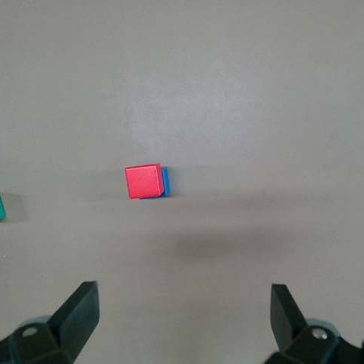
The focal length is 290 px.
Question: What distance is the surface at [54, 137] from the camera at, in mm?
Answer: 561 millimetres.

Question: Not the pixel distance, the real one: how far is the surface at [247, 180] from the surface at [3, 243], in mm?
Answer: 484 millimetres.

Question: Range to the surface at [179, 205], in mm?
Answer: 559 millimetres.

Question: Report the depth value at the surface at [164, 79]. Give it in mm.
Answer: 533 millimetres.

Question: What depth would a depth sensor at the camera report for the surface at [3, 243], in mm?
Answer: 594 millimetres.

Question: How far are the surface at [63, 27] and the surface at [54, 137] from each other, in mm?
Answer: 195 millimetres.

